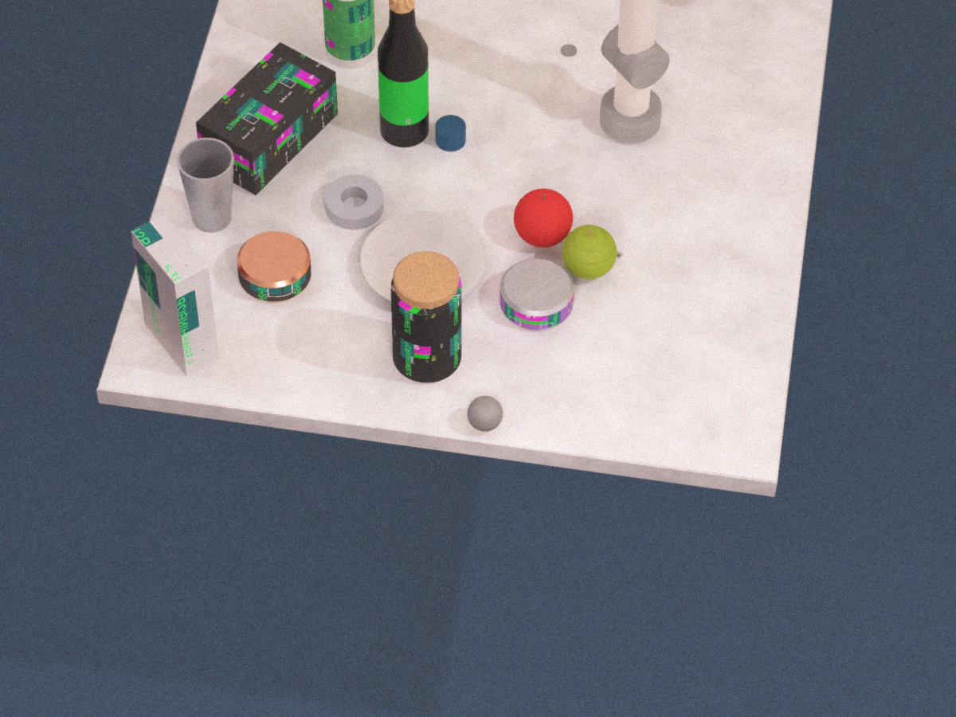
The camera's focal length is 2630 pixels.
[request] Give me the depth of the box at pixel (175, 294).
[reply] 9.4 ft
[request] In this picture, how far from the camera is the can at pixel (536, 294)?
[reply] 9.9 ft
[request] From the camera's point of view, which is nearer: the spot at pixel (240, 260) or the spot at pixel (100, 69)?
[reply] The spot at pixel (240, 260)
[request] Tell me if the spot at pixel (352, 2) is farther away than the spot at pixel (192, 60). Answer yes or no.
[reply] No
[request] Report the point-to-point distance between the can at pixel (536, 294) and the spot at pixel (191, 171).
[reply] 1.4 ft
[request] What distance separates the spot at pixel (127, 542) from the camera?
[reply] 11.9 ft
[request] How far does the spot at pixel (33, 171) lie from the point of view of this shot?
[reply] 13.2 ft
